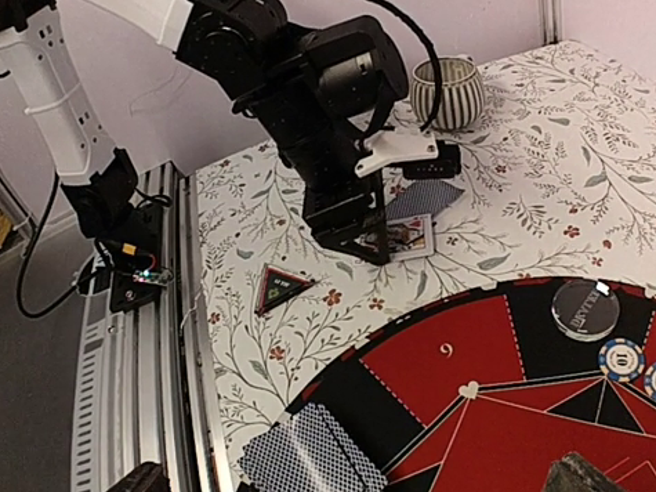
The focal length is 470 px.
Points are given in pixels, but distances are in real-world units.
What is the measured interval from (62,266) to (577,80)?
0.831 meters

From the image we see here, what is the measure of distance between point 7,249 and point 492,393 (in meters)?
0.834

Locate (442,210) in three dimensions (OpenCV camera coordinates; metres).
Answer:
(0.124, -0.038, 0.499)

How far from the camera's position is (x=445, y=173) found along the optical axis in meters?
0.405

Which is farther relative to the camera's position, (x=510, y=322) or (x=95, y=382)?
(x=95, y=382)

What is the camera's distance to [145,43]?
0.632 m

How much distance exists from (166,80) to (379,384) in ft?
1.851

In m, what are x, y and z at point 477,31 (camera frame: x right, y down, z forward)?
(0.259, -0.380, 0.743)

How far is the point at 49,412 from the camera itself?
446 mm

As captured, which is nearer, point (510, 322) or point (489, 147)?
point (510, 322)

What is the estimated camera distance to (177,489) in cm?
35.2

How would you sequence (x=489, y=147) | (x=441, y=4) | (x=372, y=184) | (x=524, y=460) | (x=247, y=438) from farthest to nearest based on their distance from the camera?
(x=441, y=4) > (x=489, y=147) > (x=372, y=184) > (x=247, y=438) > (x=524, y=460)

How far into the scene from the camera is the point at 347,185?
407 mm

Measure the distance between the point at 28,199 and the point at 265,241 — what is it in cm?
49.4

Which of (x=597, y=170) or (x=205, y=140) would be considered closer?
(x=597, y=170)

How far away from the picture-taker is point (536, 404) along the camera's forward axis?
12.60 inches

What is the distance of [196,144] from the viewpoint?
759 millimetres

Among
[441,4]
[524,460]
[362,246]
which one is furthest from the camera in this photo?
[441,4]

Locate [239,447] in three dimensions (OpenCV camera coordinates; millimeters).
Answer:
(-76, 168, 367)

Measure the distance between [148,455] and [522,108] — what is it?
61.8 cm

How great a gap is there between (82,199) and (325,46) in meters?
0.336

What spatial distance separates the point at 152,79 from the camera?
2.201 ft

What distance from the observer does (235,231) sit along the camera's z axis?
573 mm
